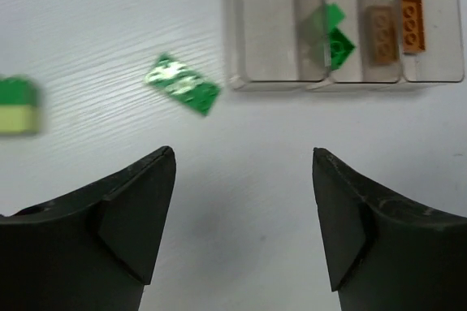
Considering the yellow-green lego @ <19, 92> and the orange lego @ <414, 39>, which is closer to the gripper's fingertip position?

yellow-green lego

Is a rightward move of the green lego @ <170, 75> required to bring it in line with the stationary gripper?

yes

If the gripper moves 7.9 centimetres forward, will its fingertips undershoot the green lego @ <170, 75>?

yes

